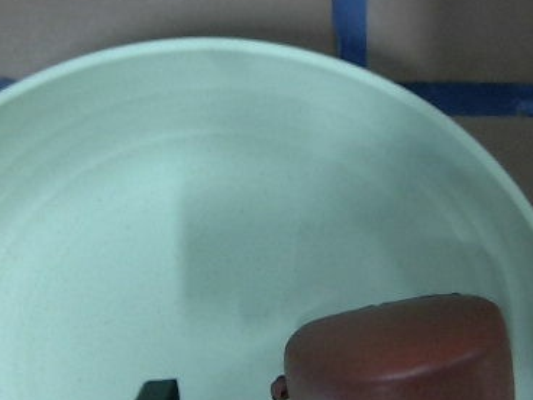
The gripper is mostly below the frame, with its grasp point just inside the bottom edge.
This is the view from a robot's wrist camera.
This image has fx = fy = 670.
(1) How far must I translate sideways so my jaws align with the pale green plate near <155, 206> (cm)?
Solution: 6.1 centimetres left
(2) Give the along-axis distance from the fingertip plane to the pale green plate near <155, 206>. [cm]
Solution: 3.3 centimetres
